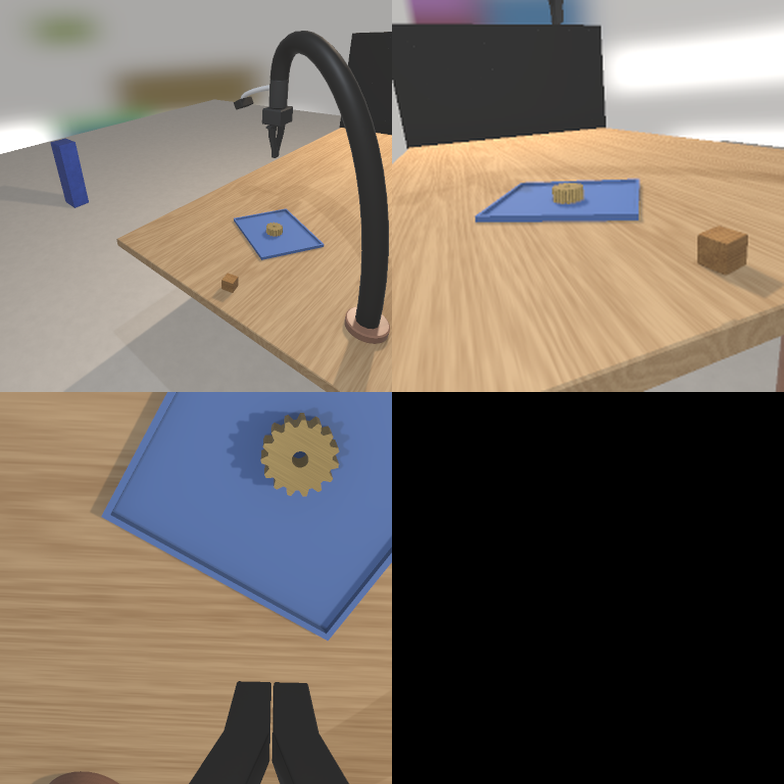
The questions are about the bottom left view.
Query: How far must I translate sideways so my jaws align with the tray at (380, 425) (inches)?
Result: 2.8 in to the right
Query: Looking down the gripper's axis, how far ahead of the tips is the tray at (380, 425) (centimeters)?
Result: 27.2 cm
